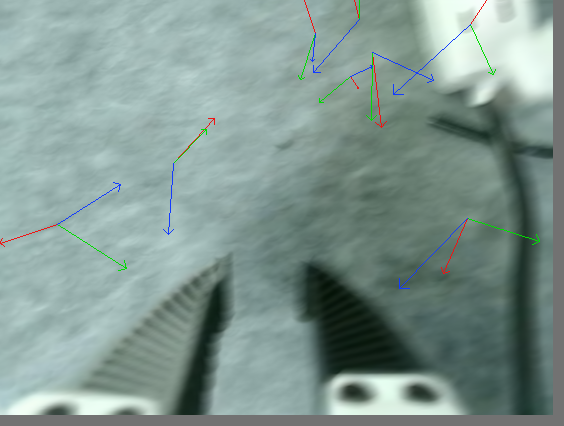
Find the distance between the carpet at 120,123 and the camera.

16.1 cm

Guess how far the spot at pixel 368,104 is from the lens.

15.3 cm

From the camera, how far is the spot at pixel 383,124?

15.2 cm

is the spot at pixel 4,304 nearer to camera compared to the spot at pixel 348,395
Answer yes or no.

No

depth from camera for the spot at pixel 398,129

15.2 cm

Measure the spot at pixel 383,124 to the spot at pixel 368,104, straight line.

0.9 cm

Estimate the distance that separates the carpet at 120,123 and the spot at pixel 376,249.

11.0 cm

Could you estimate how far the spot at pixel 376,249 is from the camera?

14.9 cm

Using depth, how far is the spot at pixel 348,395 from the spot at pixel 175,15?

15.0 cm

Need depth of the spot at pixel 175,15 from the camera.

16.2 cm

